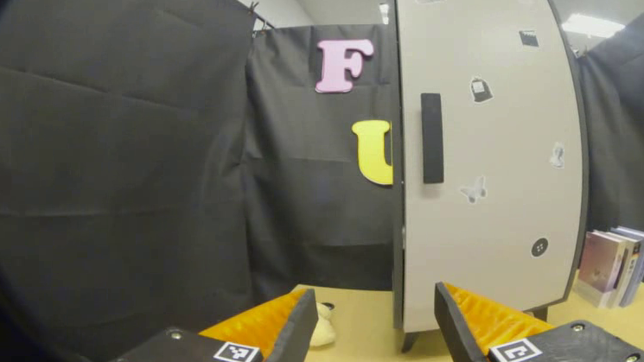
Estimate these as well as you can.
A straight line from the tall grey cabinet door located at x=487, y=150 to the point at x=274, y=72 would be 1187 mm long.
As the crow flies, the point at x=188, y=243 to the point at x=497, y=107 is 1064 mm.
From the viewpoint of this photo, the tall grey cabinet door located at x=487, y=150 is 390 mm away.
